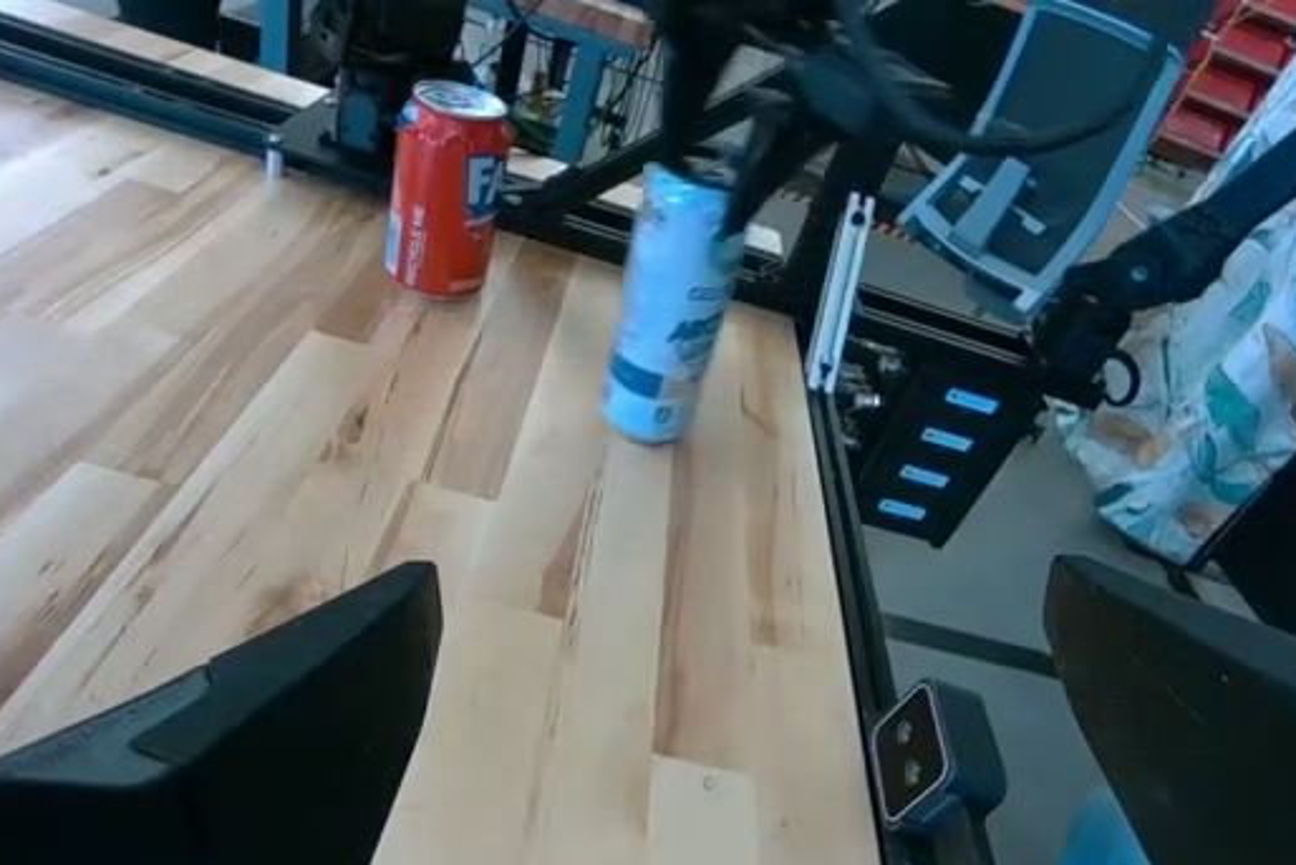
Q: Dragging a cursor across the photo from the left edge to the right edge, which would it pass first, the red can at [452, 147] or the blue-and-white can at [682, 263]?
A: The red can
Q: Suppose a sheet of paper hides the photo's left half. Would most of the red can at [452, 147] be hidden?
A: Yes
